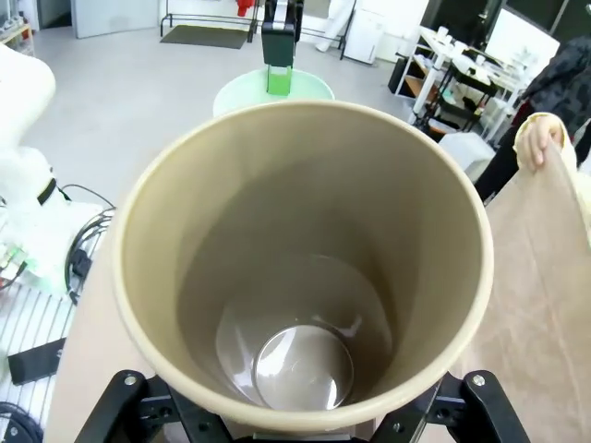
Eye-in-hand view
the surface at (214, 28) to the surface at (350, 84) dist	1.78 meters
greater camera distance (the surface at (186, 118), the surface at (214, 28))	the surface at (214, 28)
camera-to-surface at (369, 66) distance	3.33 meters
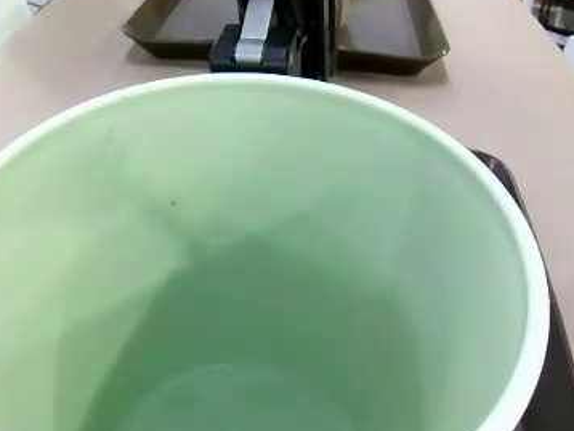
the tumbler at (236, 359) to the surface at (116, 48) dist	0.42 meters
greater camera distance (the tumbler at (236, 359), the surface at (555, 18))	the surface at (555, 18)
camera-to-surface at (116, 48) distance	0.51 meters
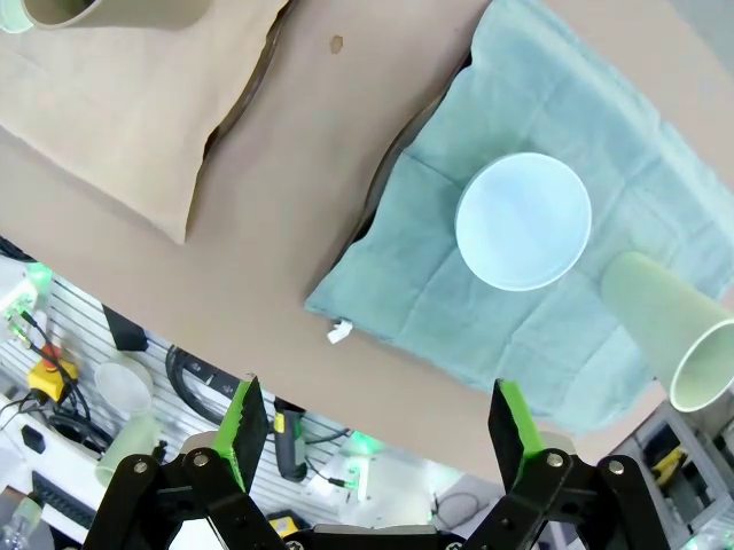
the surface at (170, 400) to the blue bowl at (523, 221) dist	0.65 meters
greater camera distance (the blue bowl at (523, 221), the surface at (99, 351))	the surface at (99, 351)
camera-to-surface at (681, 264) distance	0.37 meters
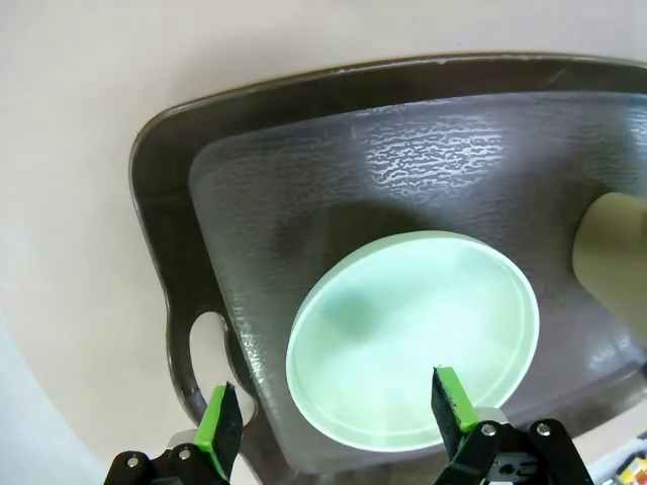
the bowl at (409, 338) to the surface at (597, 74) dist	0.20 meters
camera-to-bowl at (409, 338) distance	0.20 meters
